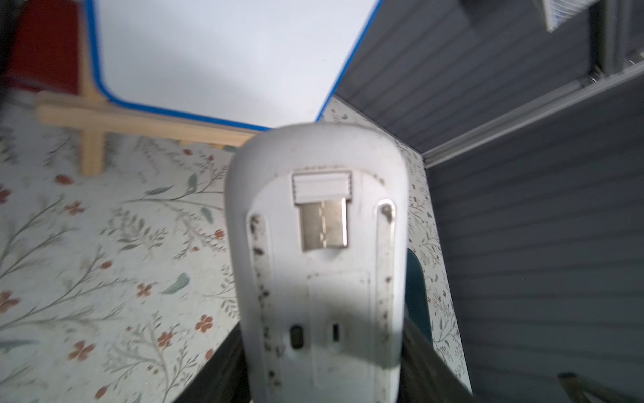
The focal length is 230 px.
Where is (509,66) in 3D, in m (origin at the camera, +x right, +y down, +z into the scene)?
(0.442, -0.297, 0.530)

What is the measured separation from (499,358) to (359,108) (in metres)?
0.732

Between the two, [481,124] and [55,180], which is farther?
[481,124]

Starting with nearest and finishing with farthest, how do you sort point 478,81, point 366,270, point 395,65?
point 366,270, point 395,65, point 478,81

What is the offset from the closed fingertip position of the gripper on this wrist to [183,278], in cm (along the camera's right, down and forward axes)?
(-15.0, 2.8, 15.0)

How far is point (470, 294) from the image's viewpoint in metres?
0.680

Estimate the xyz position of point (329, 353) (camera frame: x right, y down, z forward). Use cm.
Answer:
(0.2, 4.0, 6.4)

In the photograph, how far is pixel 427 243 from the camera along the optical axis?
0.638 m

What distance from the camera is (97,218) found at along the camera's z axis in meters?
0.214

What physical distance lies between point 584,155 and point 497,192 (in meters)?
0.189

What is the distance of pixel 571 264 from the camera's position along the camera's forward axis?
0.536 meters

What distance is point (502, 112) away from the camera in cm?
66.7

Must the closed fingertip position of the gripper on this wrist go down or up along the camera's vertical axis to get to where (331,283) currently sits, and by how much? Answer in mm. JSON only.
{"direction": "up", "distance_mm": 30}

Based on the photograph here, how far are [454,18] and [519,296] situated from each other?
0.643 m

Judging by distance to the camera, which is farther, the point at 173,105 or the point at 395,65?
the point at 395,65

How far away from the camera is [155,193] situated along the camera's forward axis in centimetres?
25.0

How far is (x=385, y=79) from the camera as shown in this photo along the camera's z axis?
552mm

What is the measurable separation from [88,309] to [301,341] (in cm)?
24.2

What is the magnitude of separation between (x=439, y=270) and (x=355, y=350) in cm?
67.4

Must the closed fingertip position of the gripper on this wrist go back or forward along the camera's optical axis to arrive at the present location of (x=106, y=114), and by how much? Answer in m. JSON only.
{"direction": "forward", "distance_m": 0.075}

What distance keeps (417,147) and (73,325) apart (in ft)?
2.911

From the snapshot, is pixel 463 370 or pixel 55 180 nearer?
pixel 55 180

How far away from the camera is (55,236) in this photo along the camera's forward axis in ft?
0.638

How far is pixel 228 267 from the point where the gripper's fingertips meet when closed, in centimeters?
21.7

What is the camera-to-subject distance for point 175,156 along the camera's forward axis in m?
0.274

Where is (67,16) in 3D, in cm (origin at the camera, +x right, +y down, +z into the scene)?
(-25.7, -17.4, 22.8)

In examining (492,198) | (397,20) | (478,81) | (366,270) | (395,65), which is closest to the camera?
(366,270)
